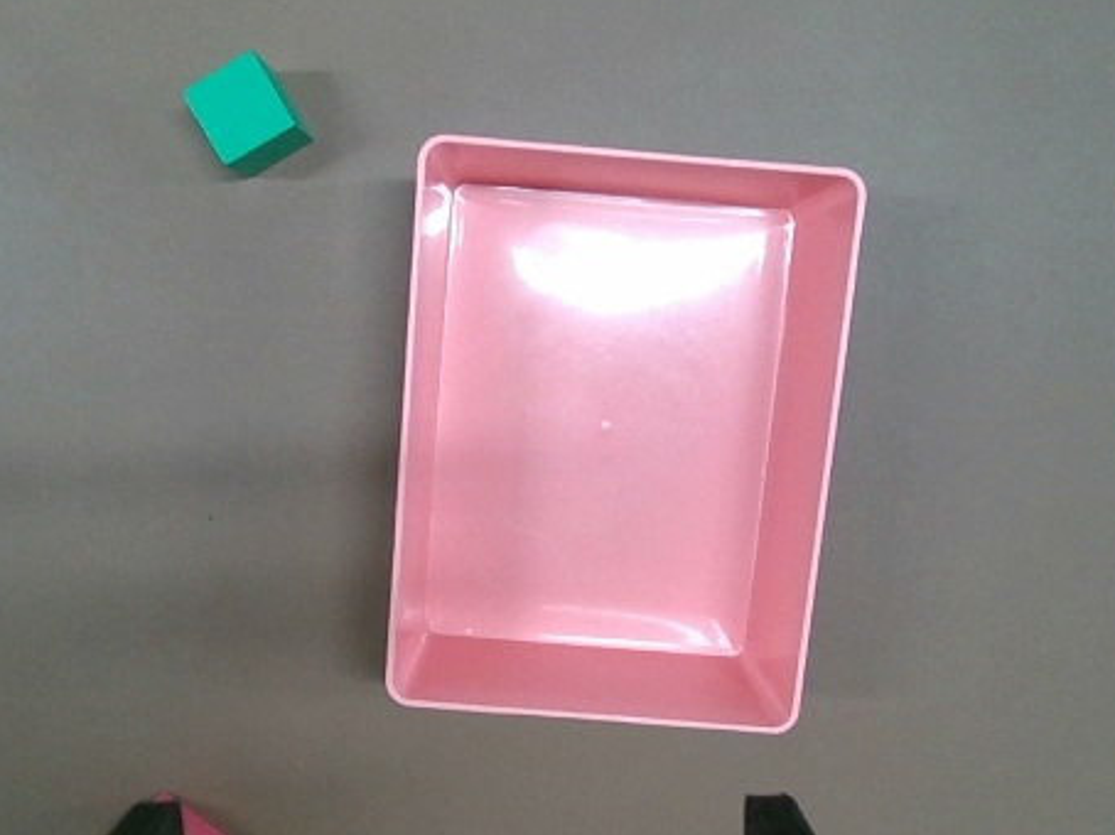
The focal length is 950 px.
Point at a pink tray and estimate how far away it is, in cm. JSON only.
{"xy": [629, 320], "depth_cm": 62.2}
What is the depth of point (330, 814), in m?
0.680
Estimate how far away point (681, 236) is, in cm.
61.3
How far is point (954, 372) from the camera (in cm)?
62.7
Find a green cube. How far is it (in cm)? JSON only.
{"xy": [254, 128], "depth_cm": 55.9}
